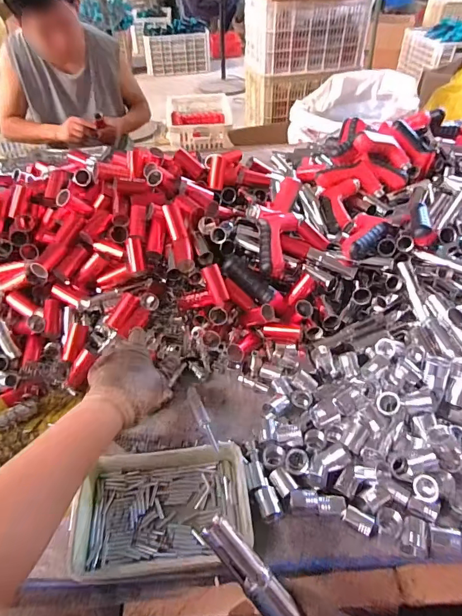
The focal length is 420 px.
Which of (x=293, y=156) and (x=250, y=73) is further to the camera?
(x=250, y=73)

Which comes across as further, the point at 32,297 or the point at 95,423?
the point at 32,297

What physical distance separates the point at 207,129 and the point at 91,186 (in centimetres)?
173.7

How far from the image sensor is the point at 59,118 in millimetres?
1527

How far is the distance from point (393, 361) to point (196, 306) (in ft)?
1.07

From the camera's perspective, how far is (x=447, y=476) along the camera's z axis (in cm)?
51.2

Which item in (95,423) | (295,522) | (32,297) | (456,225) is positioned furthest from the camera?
(456,225)

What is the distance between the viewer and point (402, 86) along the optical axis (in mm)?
1455

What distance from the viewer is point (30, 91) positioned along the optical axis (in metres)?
1.46

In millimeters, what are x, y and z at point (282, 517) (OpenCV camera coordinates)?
(63, 255, 509)

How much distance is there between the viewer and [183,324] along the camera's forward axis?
2.330ft

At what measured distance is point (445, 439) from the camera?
1.672ft

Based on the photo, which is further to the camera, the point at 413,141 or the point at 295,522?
the point at 413,141

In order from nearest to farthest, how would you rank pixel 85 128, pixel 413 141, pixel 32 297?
1. pixel 32 297
2. pixel 413 141
3. pixel 85 128

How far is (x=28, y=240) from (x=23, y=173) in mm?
245

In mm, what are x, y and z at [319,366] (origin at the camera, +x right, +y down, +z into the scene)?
(138, 91, 652)

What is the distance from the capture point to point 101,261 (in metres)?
0.73

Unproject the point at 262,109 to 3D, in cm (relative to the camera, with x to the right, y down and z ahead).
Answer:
(15.9, -100.2, 211.2)

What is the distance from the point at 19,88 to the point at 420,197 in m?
1.38

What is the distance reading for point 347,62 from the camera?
2042 millimetres

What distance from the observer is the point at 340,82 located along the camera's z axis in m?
1.52

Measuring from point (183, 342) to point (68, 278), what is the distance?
232 millimetres

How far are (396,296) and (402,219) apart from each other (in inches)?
7.99
